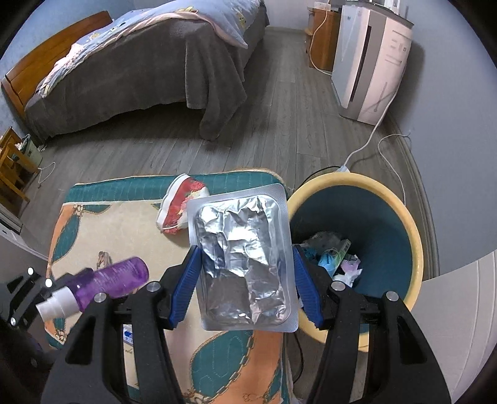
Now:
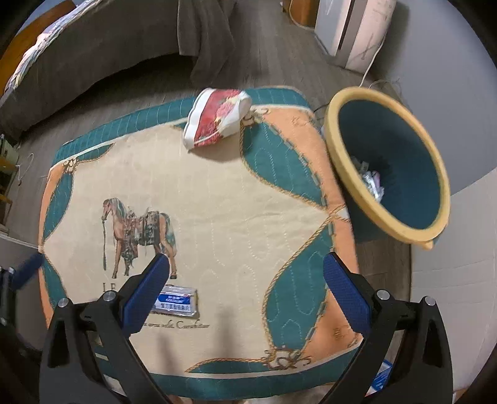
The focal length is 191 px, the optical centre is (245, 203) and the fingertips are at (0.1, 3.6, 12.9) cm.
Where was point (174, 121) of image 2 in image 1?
[154, 200]
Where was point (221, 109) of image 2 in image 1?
[184, 202]
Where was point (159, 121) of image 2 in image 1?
[144, 197]
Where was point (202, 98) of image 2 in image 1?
[175, 185]
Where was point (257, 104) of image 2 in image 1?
[220, 193]
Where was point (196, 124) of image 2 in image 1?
[166, 211]
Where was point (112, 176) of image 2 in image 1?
[107, 233]
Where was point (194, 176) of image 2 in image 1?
[162, 254]
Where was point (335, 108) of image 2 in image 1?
[298, 198]
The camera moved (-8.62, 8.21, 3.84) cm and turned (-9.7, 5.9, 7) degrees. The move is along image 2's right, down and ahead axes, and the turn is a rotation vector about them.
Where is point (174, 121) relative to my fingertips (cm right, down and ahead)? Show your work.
Same point in image 1: (154, 200)
Lens distortion: too large to triangulate
Depth: about 24.2 cm
Right of the camera: about -10.2 cm
Down from the camera: about -11.7 cm
From the fingertips = (right, down, depth) - fingertips = (-10.2, -11.7, 24.2) - (0.1, 3.6, 12.9) = (-10.3, -15.3, 11.3) cm
Would the fingertips close on that exact spot? no
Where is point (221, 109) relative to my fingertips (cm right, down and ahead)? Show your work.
Same point in image 1: (184, 202)
Lens distortion: too large to triangulate
Depth: about 21.5 cm
Right of the camera: about -3.1 cm
Down from the camera: about -11.6 cm
From the fingertips = (right, down, depth) - fingertips = (-3.1, -11.6, 21.5) - (0.1, 3.6, 12.9) = (-3.2, -15.2, 8.6) cm
Would the fingertips close on that exact spot? no
